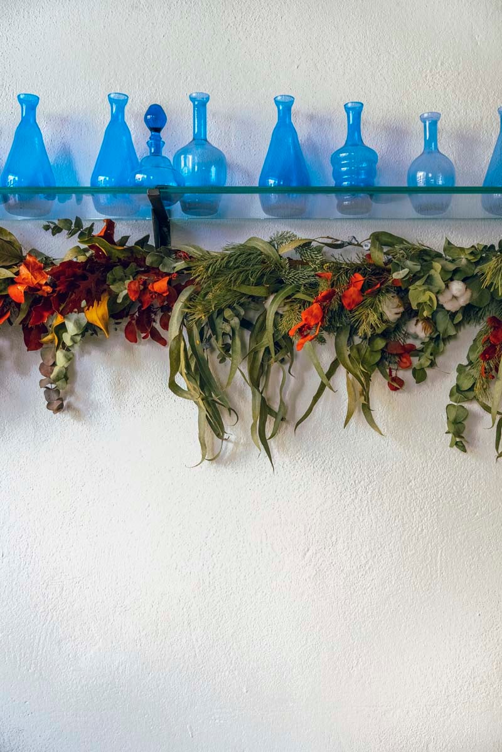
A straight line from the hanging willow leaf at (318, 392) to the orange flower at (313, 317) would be 0.16 meters long.
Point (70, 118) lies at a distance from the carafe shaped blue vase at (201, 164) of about 0.30 meters.
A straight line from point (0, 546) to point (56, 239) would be 0.58 meters long.
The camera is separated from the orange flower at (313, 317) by 1.55 meters.
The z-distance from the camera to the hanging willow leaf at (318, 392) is 1.64 meters.
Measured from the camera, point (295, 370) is 1.69 meters away.
